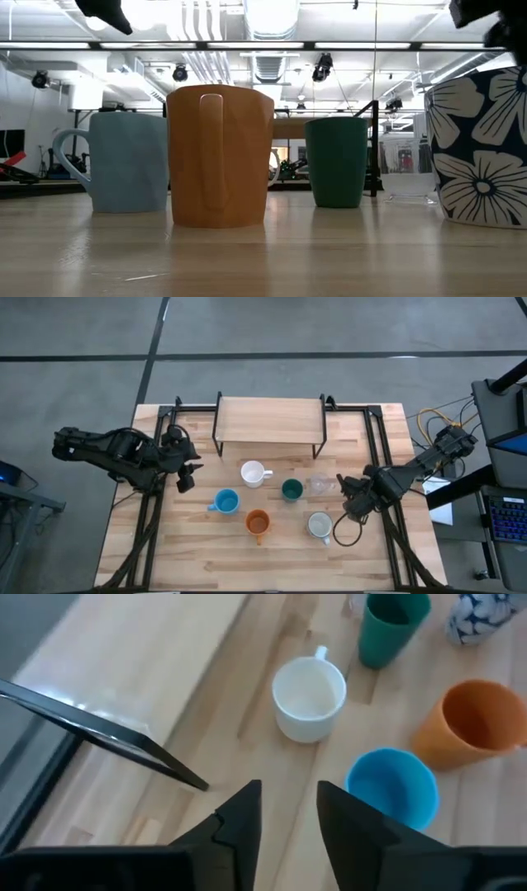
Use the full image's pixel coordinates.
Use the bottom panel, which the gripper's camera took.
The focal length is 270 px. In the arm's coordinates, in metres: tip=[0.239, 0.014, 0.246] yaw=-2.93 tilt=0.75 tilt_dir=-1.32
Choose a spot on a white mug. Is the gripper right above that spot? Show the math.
White mug: at (309, 698)
Spot straight below the gripper: (283, 839)
Error right in the picture ≈ 0.041 m
Error up in the picture ≈ 0.181 m
Picture right, in the arm's axes = (cos(yaw), sin(yaw)) = (cos(-2.93), sin(-2.93)) = (-0.978, -0.210)
Picture up, in the arm's axes = (-sin(yaw), cos(yaw)) = (0.210, -0.978)
Move = error right · picture right + error up · picture up = 0.041 · (-0.978, -0.210) + 0.181 · (0.210, -0.978) = (-0.002, -0.186) m
Target = tip + move = (0.239, 0.014) + (-0.002, -0.186) = (0.237, -0.172) m
Length of the move = √((-0.002)² + (-0.186)²) = 0.186 m
Lined up (within 0.02 m)? 0.186 ≥ 0.02, so no
